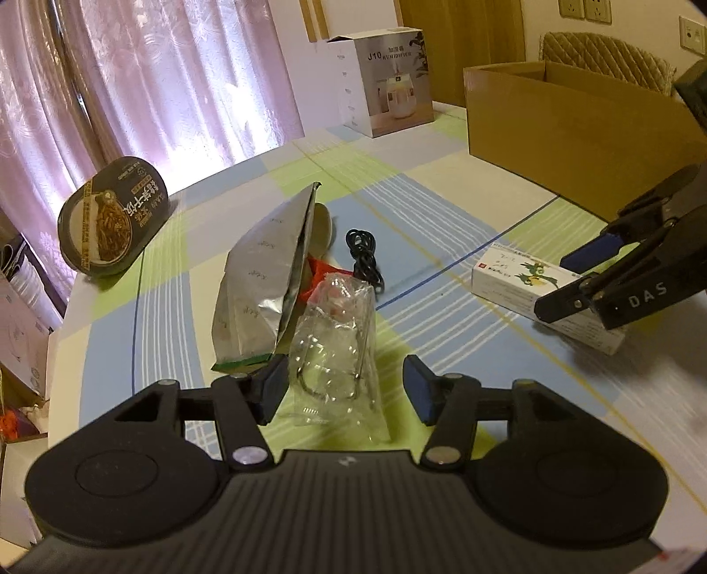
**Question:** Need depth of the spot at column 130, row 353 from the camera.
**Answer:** Around 26.1 cm.

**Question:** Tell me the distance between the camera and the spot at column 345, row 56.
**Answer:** About 45.1 cm.

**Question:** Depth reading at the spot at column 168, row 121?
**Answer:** 108.7 cm.

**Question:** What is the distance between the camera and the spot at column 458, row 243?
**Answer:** Roughly 28.9 cm.

